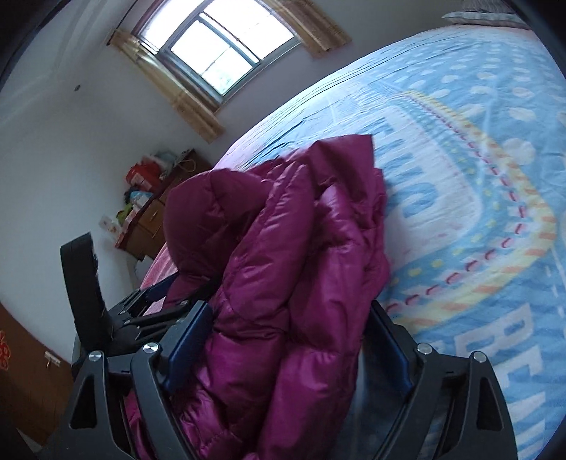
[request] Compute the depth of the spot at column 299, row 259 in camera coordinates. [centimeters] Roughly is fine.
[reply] About 9 centimeters.
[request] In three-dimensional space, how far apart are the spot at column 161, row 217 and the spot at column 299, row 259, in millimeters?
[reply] Roughly 1871 millimeters.
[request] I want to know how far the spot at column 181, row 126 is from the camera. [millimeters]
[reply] The camera is 1907 millimeters from the spot at column 181, row 126.
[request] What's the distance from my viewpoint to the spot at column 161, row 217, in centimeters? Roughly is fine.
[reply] Depth: 164 centimeters.
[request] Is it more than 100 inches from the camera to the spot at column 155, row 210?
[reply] No.
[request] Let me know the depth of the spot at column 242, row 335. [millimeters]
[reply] Somewhere near 83 millimeters.
